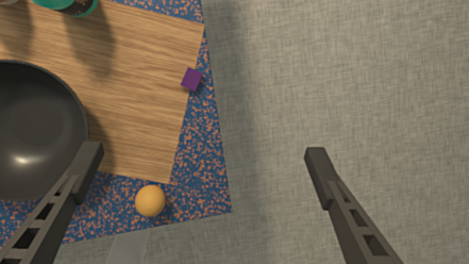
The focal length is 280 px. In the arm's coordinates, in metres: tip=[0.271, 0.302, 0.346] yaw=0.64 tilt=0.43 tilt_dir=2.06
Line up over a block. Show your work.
Block: at (191, 79)
Spot straight below the gripper: (192, 80)
Error right in the image ≈ -0.001 m
Error up in the image ≈ 0.002 m
Image right, in the arm's axes = (cos(yaw), sin(yaw)) = (cos(0.64), sin(0.64)) = (0.802, 0.597)
Image up, in the arm's axes = (-sin(yaw), cos(yaw)) = (-0.597, 0.802)
Move = error right * image right + error up * image up = -0.001 * (0.802, 0.597) + 0.002 * (-0.597, 0.802) = (-0.002, 0.001) m
New position = tip + move = (0.271, 0.302) + (-0.002, 0.001) = (0.269, 0.303) m
Distance to move = sqrt((-0.002)^2 + 0.001^2) = 0.002 m
Lined up to begin with (within 0.02 m)? 0.002 < 0.02, so yes
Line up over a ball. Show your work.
Ball: at (150, 200)
Spot straight below the gripper: (192, 80)
Error right in the image ≈ -0.053 m
Error up in the image ≈ -0.160 m
Image right, in the arm's axes = (cos(yaw), sin(yaw)) = (cos(0.64), sin(0.64)) = (0.802, 0.597)
Image up, in the arm's axes = (-sin(yaw), cos(yaw)) = (-0.597, 0.802)
Move = error right * image right + error up * image up = -0.053 * (0.802, 0.597) + (-0.160) * (-0.597, 0.802) = (0.053, -0.160) m
New position = tip + move = (0.271, 0.302) + (0.053, -0.160) = (0.324, 0.142) m
Distance to move = sqrt(0.053^2 + (-0.160)^2) = 0.169 m
Lined up to begin with (within 0.02 m)? 0.169 >= 0.02, so no
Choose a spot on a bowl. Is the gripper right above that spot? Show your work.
Bowl: at (10, 129)
Spot straight below the gripper: (192, 80)
Error right in the image ≈ -0.247 m
Error up in the image ≈ -0.073 m
Image right, in the arm's axes = (cos(yaw), sin(yaw)) = (cos(0.64), sin(0.64)) = (0.802, 0.597)
Image up, in the arm's axes = (-sin(yaw), cos(yaw)) = (-0.597, 0.802)
Move = error right * image right + error up * image up = -0.247 * (0.802, 0.597) + (-0.073) * (-0.597, 0.802) = (-0.155, -0.206) m
New position = tip + move = (0.271, 0.302) + (-0.155, -0.206) = (0.116, 0.096) m
Distance to move = sqrt((-0.155)^2 + (-0.206)^2) = 0.258 m
Lined up (within 0.02 m)? 0.258 >= 0.02, so no
